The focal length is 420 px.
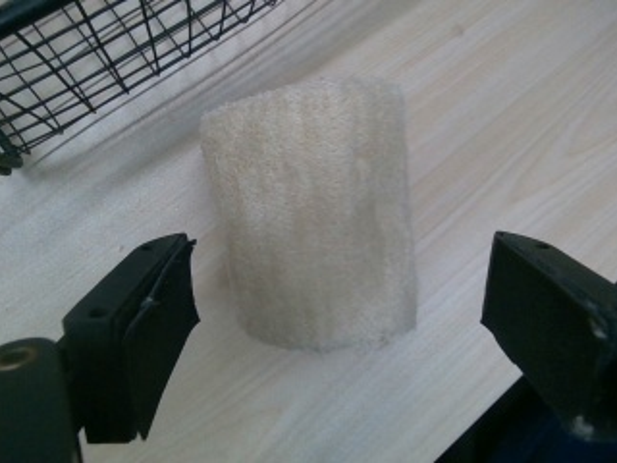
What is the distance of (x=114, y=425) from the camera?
0.07 meters

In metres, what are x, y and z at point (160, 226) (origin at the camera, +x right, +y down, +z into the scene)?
(-0.056, -0.002, 0.158)

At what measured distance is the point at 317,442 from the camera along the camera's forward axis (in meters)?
0.18

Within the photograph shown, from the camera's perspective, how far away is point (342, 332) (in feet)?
0.39

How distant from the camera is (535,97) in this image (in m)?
0.20

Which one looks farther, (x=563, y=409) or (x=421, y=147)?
(x=421, y=147)

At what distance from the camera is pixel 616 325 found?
2.51 inches

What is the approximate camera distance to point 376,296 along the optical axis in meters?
0.12

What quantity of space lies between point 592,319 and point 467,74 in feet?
0.51

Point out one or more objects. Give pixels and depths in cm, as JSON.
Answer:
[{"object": "basket", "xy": [6, 66], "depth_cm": 14.2}]

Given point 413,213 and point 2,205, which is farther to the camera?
point 413,213

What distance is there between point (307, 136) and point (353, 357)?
0.354 ft

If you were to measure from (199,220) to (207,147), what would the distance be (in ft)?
0.15

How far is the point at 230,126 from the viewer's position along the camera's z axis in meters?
0.12

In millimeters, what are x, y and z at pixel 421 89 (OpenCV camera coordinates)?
(50, -63, 185)

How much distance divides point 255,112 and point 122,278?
0.189 ft

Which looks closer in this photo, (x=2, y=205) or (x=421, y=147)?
(x=2, y=205)

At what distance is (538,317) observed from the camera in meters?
0.08
